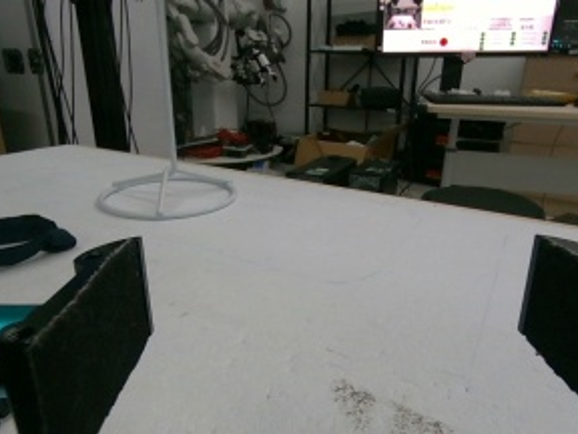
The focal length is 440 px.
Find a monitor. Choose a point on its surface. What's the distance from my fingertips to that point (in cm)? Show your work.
Where the fingertips would meet: at (323, 265), depth ≈ 11.2 cm
Monitor: at (432, 27), depth ≈ 158.7 cm
Forward = object depth − fingertip depth = 158.7 − 11.2 = 147.5 cm
Right of the fingertips ≈ 51.5 cm
Down from the fingertips ≈ -78.4 cm
Total distance = √(forward² + right² + down²) = √(147.5² + 51.5² + (-78.4)²) = 174.8 cm
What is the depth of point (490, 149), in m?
2.518
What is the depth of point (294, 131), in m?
3.643
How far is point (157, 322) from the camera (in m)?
0.240
